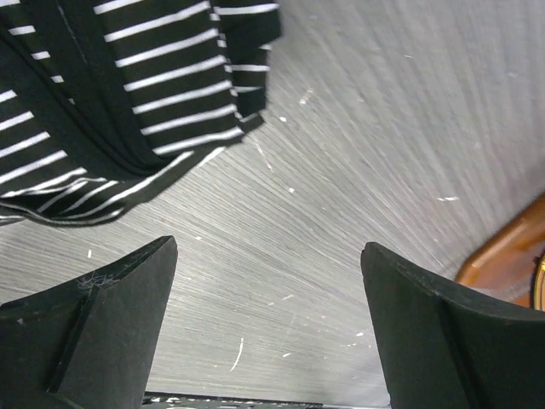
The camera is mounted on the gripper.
Comparing point column 438, row 273 with point column 54, row 91, the nearer to the camera is point column 54, row 91.
When point column 129, row 160 and point column 238, row 216 are compared by distance to the camera, the closer is point column 129, row 160.
The distance from the camera to point column 54, row 251 is eight inches.
Checking point column 340, row 52 against point column 496, row 341, the one with less depth is point column 496, row 341.
Point column 238, row 216 and point column 496, row 341 are seven inches apart.
